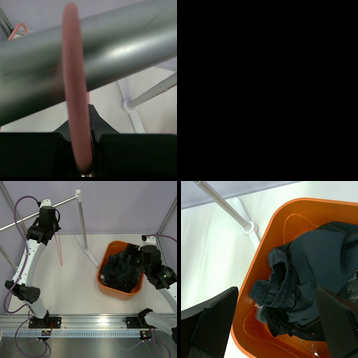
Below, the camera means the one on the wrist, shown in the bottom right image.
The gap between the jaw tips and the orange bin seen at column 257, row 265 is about 8.7 inches.
